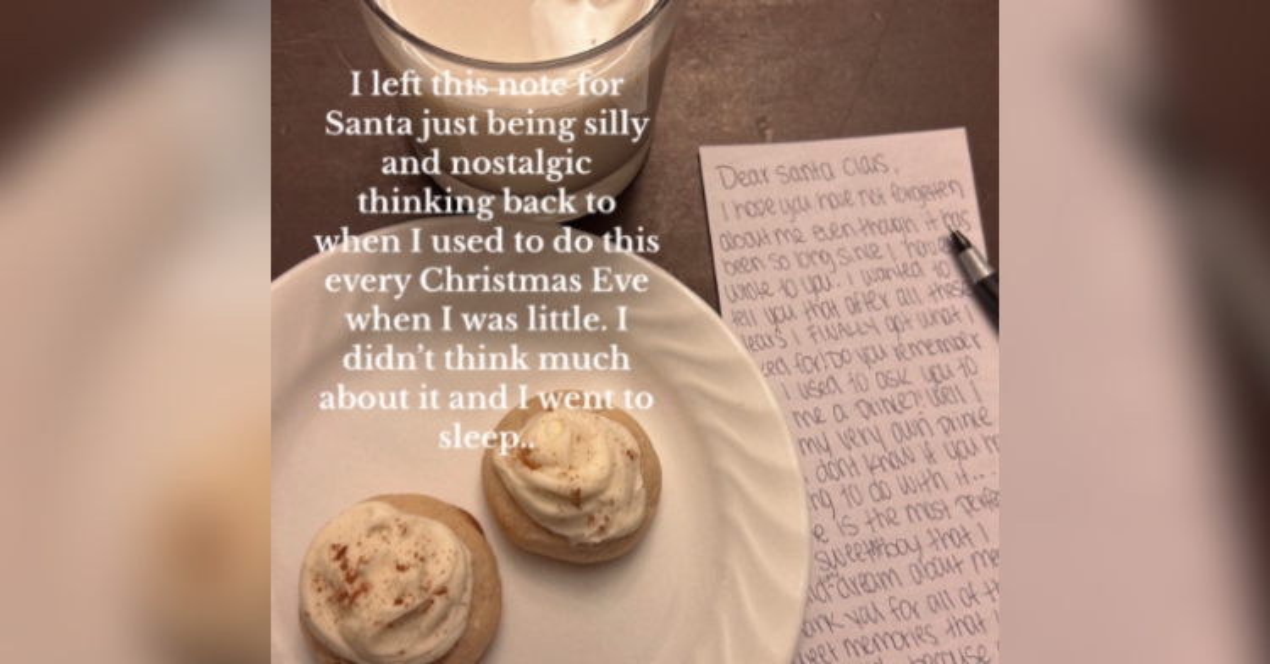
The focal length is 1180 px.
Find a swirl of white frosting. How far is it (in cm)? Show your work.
Position in the image: (576, 476)
Edges: (520, 439), (642, 515)
Apparent size = sqrt((642 - 520)**2 + (515 - 439)**2) = 144 px
Real size ~ 4.4 cm
Distance = focal length * real size / apparent size = 1180 * 4.4 / 144 = 36.1 cm
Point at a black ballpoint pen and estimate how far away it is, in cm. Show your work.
Position in the image: (979, 275)
Edges: (955, 231), (999, 324)
Apparent size = sqrt((999 - 955)**2 + (324 - 231)**2) = 103 px
Real size ~ 3.6 cm
Distance = focal length * real size / apparent size = 1180 * 3.6 / 103 = 41.2 cm
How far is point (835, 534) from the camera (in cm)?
39.8
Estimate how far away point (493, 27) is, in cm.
35.0
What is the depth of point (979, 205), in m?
0.42
